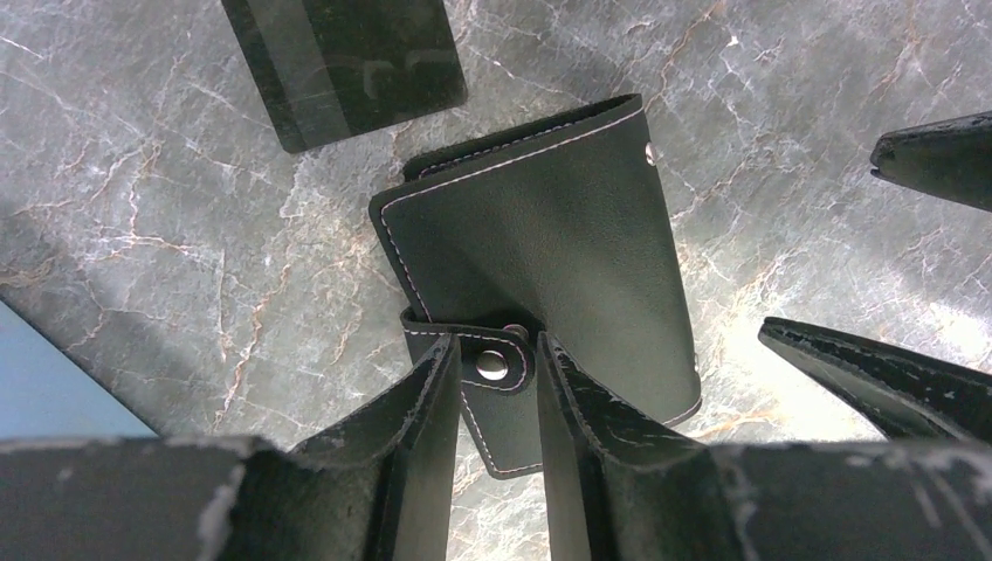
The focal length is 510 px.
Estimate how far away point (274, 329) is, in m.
0.157
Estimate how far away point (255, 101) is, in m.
0.135
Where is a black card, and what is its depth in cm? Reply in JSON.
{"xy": [352, 59], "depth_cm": 13.4}
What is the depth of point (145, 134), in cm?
13.4
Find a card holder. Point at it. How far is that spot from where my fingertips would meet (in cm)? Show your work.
Where the fingertips would meet: pixel (497, 345), depth: about 14.9 cm
Card holder: pixel (522, 222), depth: about 13.8 cm
Forward = object depth - fingertip depth = 13.8 - 14.9 = -1.1 cm
Right of the fingertips: about 0.7 cm
Down from the fingertips: about -3.5 cm
Straight-line distance = sqrt(forward^2 + right^2 + down^2) = sqrt((-1.1)^2 + 0.7^2 + (-3.5)^2) = 3.7 cm
